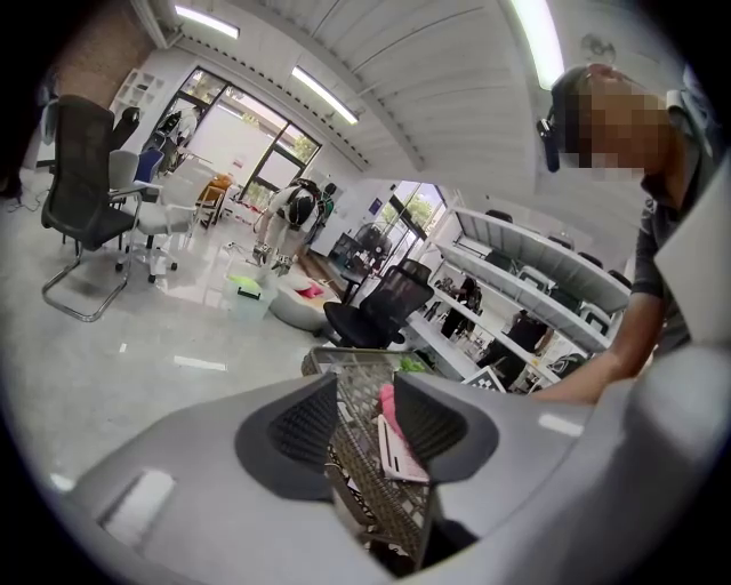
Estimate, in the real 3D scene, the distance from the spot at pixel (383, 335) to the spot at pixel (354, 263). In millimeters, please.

It comes to 3492 millimeters.

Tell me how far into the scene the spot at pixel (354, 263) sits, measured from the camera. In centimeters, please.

It's about 458.3 centimeters away.

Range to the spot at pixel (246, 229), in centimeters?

Its depth is about 282.5 centimeters.

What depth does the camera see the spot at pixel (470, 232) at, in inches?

Looks like 72.8 inches.

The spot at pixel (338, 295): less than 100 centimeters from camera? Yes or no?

no

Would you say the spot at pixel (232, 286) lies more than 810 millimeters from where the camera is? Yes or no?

yes

